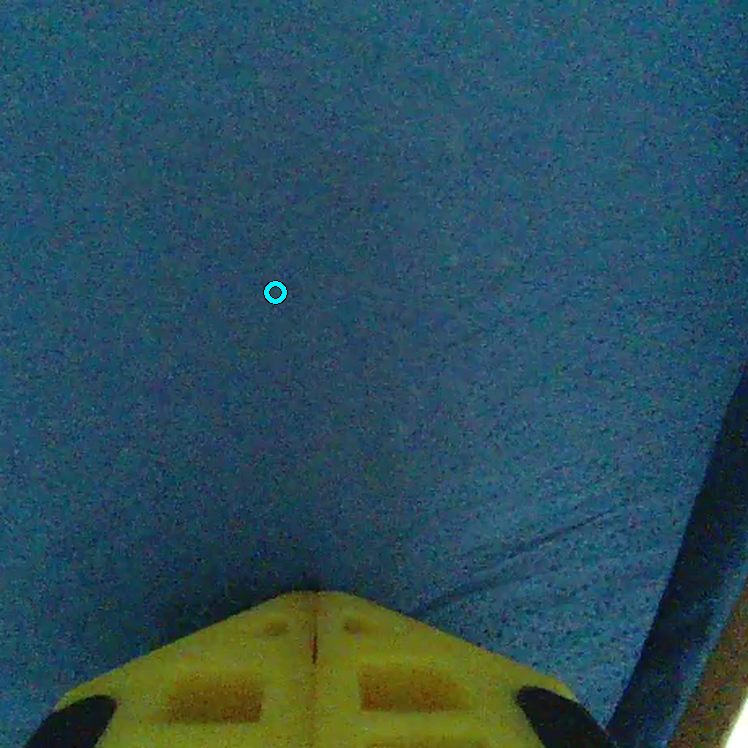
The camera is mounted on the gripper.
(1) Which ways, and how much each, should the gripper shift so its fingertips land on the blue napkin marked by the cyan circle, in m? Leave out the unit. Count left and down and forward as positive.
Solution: [0.006, -0.048, 0.010]
